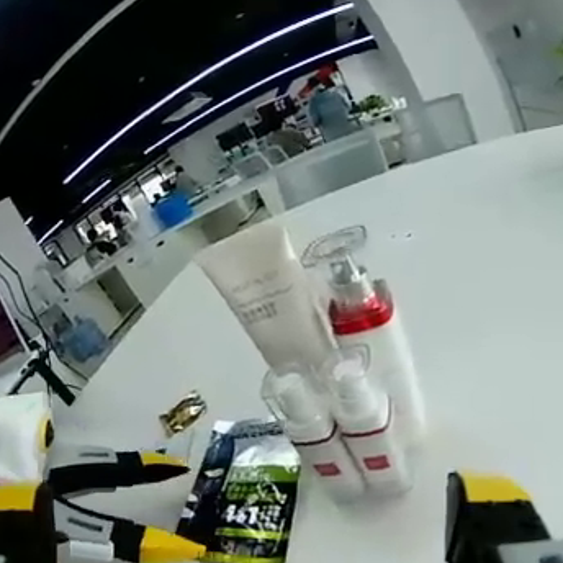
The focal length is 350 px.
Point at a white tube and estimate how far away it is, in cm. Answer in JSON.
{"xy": [254, 270], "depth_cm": 19.9}
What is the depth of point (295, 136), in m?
3.698
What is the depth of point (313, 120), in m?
3.434
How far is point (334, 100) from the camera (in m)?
3.137
